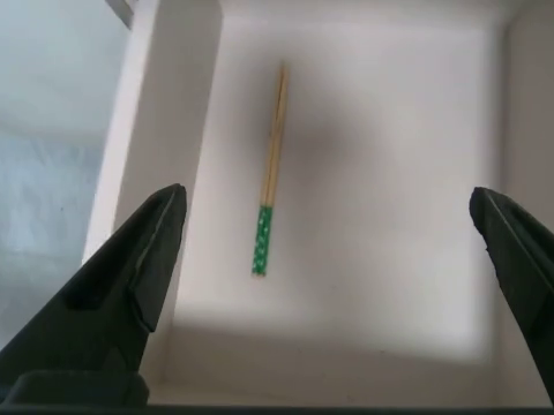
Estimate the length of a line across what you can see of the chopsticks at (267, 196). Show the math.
True span ≈ 22.5 cm
Endpoints: (258, 276), (284, 64)
Span in the image = sqrt((284 - 258)^2 + (276 - 64)^2) = 214 px
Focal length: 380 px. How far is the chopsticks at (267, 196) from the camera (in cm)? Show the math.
Depth = focal length * true span / span in the image = 380 * 22.5 / 214 = 40.0 cm
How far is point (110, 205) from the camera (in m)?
0.273
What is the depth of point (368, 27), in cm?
39.0
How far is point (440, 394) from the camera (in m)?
0.365
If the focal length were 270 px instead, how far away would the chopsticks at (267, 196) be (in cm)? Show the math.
Depth = focal length * true span / span in the image = 270 * 22.5 / 214 = 28.4 cm
